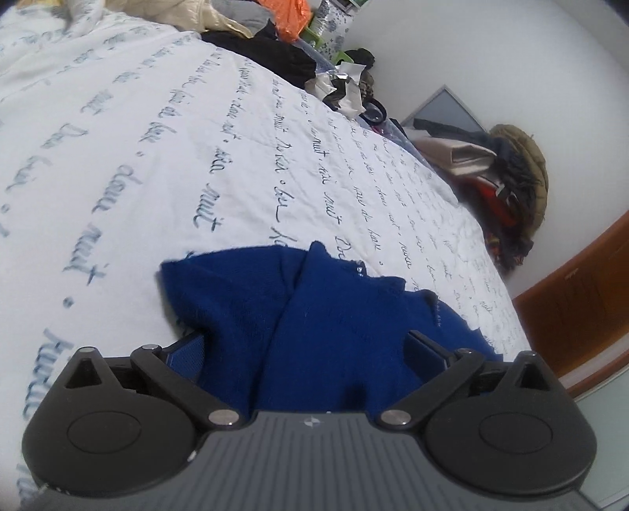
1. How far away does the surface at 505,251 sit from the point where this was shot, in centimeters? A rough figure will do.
It's 163 centimeters away.
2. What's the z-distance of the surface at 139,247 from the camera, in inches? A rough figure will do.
It's 6 inches away.
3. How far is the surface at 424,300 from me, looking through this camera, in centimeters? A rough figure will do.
33 centimeters, roughly.
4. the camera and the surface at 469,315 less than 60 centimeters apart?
Yep.
